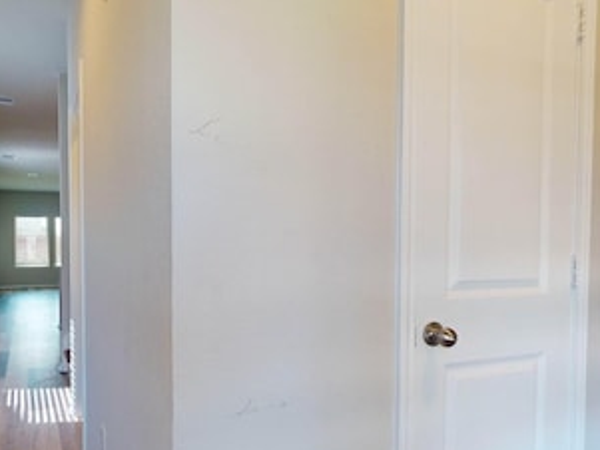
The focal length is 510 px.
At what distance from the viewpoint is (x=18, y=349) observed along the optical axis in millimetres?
5222

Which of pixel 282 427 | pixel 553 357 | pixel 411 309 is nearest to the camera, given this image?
pixel 282 427

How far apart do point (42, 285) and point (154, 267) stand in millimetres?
13244

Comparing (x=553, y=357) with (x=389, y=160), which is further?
(x=553, y=357)

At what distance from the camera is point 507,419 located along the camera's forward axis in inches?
60.3

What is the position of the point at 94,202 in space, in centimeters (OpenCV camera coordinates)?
(-85, -9, 202)

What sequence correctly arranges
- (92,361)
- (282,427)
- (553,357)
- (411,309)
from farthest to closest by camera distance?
1. (92,361)
2. (553,357)
3. (411,309)
4. (282,427)

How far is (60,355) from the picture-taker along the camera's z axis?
195 inches

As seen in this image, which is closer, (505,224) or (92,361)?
(505,224)

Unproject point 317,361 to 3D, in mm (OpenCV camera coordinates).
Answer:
(33, 312, 1166)

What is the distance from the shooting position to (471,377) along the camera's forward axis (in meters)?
1.46

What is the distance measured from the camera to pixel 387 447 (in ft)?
4.21

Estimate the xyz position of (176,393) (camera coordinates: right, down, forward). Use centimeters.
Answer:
(-26, 35, 101)

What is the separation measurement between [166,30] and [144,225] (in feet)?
1.47

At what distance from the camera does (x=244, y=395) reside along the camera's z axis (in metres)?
1.07

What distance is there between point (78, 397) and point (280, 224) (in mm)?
2913

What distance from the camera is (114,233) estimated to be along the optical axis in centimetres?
161

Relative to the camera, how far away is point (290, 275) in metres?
1.13

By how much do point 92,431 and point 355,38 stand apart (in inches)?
76.7

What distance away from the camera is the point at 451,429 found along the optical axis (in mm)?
1411

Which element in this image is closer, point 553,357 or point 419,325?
point 419,325

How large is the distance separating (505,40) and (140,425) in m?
1.43

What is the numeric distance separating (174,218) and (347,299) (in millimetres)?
457
